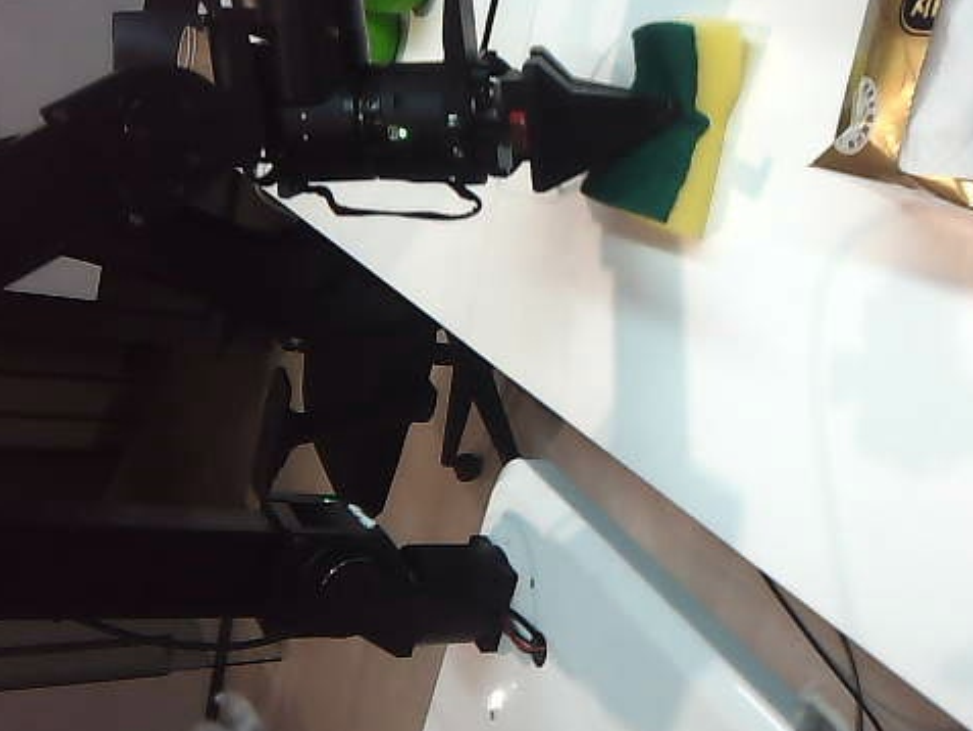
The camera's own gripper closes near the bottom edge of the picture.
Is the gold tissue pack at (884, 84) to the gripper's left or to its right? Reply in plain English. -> That's right.
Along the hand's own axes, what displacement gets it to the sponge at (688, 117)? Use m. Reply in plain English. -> It's 0.035 m to the right, 0.060 m down and 0.389 m forward.
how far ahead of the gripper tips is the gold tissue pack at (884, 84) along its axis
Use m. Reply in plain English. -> 0.227 m.
